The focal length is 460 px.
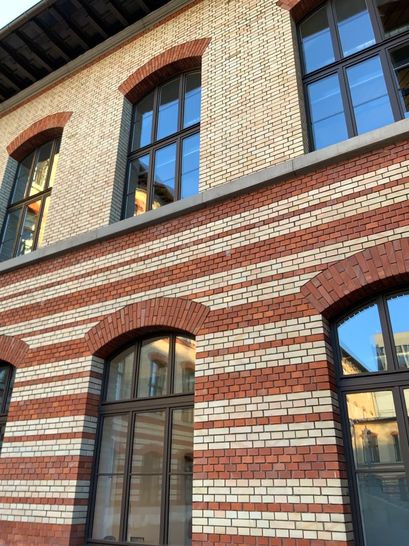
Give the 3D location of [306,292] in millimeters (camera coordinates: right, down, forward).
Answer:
(1111, 268, 4918)

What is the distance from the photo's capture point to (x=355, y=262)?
15.8ft

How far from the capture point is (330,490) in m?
4.07

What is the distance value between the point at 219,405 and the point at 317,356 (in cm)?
120

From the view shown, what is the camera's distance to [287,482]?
4.25m

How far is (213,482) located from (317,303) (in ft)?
7.05

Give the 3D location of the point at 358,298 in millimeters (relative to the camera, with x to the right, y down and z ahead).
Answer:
(1616, 327, 4785)

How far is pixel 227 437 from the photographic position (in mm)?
4793

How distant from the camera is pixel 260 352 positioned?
4.94 metres

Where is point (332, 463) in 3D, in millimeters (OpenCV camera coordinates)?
(1172, 1779, 4160)

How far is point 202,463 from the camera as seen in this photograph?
488 centimetres

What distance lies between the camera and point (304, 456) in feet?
14.0

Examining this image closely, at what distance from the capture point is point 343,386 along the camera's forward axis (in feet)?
15.1

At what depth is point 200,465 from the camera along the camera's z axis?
489cm
